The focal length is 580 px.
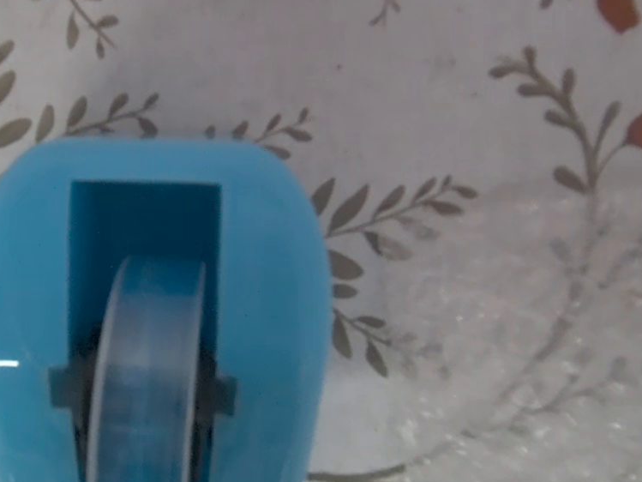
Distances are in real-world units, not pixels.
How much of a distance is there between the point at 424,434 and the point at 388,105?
0.214 ft

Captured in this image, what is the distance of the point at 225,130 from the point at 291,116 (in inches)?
0.53

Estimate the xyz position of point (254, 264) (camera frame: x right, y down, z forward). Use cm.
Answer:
(-1.0, 0.3, 8.0)

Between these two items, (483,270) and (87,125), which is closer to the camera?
(87,125)

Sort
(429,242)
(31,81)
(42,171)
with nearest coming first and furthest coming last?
(42,171), (31,81), (429,242)

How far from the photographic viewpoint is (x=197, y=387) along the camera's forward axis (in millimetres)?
81

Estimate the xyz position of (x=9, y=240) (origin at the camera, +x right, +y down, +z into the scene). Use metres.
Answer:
(-0.043, 0.000, 0.072)

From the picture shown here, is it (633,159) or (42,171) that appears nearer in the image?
(42,171)

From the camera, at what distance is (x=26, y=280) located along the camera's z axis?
73 millimetres

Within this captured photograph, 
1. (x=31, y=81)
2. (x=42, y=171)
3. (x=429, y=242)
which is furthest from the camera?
(x=429, y=242)

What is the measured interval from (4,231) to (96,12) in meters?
0.059

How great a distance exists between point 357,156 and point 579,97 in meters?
0.044

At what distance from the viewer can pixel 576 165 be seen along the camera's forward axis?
137mm

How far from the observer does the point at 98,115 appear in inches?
4.49

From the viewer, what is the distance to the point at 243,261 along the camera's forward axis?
0.261 feet

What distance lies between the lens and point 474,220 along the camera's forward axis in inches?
5.23

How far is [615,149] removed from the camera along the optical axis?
138 mm

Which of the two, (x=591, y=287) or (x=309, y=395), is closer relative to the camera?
(x=309, y=395)

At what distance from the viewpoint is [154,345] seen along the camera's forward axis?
0.073 metres

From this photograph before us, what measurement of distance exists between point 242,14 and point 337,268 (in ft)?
0.172

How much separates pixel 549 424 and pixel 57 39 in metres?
0.128

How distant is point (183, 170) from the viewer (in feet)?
0.260

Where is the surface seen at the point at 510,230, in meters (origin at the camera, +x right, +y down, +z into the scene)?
(0.036, -0.002, 0.134)
